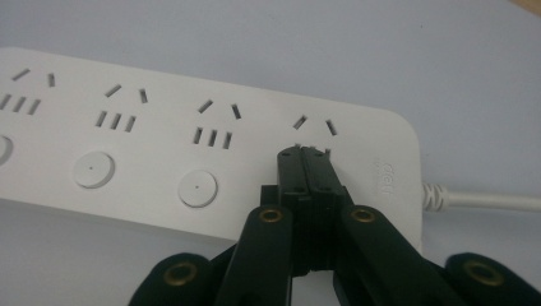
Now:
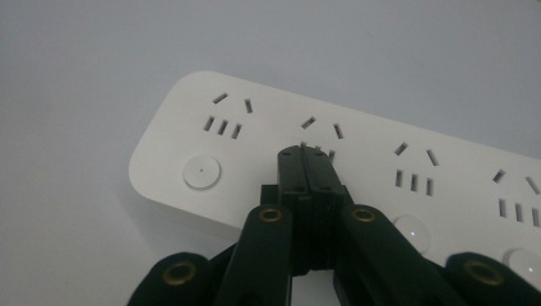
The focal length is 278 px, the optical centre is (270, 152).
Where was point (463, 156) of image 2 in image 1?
[268, 106]
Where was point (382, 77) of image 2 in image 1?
[237, 37]
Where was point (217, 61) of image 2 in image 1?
[63, 38]
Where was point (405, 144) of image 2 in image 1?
[211, 101]
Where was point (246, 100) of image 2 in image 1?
[51, 74]
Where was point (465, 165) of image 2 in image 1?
[268, 115]
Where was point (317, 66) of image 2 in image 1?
[169, 34]
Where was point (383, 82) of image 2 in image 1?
[237, 42]
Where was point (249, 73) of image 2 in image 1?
[96, 47]
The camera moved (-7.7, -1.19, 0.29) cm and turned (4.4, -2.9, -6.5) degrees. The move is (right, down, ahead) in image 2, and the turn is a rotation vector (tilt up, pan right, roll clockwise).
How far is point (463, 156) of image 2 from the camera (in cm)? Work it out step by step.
In image 1: (268, 106)
Lens distortion: small
Corrected for the turn = (268, 106) rotated by (-4.4, 2.9, 6.5) degrees = (286, 128)
Shift in x = 286 - 463 = -177 px
Pixels from centre = 286 - 270 = 16 px
Depth = (focal length · move right - pixels from centre · move ahead) / shift = (278 · (-7.7) - 16 · 0.29) / (-177) = (-2140.6 - 4.64) / (-177) = -2145.24 / (-177) = 12.1 cm
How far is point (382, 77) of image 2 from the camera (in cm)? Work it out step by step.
In image 1: (237, 37)
Lens distortion: small
Corrected for the turn = (237, 37) rotated by (-4.4, 2.9, 6.5) degrees = (264, 60)
Shift in x = 264 - 382 = -118 px
Pixels from centre = 264 - 270 = -6 px
Depth = (focal length · move right - pixels from centre · move ahead) / shift = (278 · (-7.7) - (-6) · 0.29) / (-118) = (-2140.6 - (-1.74)) / (-118) = -2138.86 / (-118) = 18.1 cm
